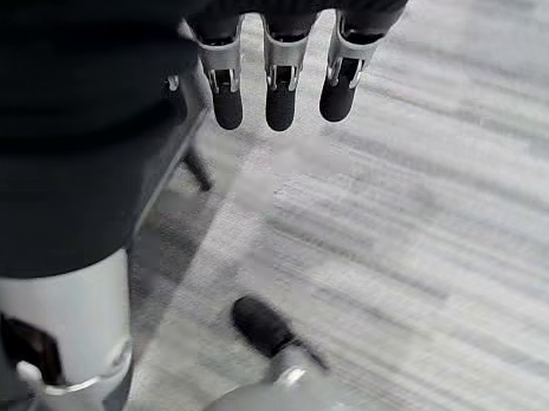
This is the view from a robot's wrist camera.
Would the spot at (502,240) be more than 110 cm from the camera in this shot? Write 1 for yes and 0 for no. 0
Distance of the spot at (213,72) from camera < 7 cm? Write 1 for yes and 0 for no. 0
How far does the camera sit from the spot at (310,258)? Depth: 62.4 cm.
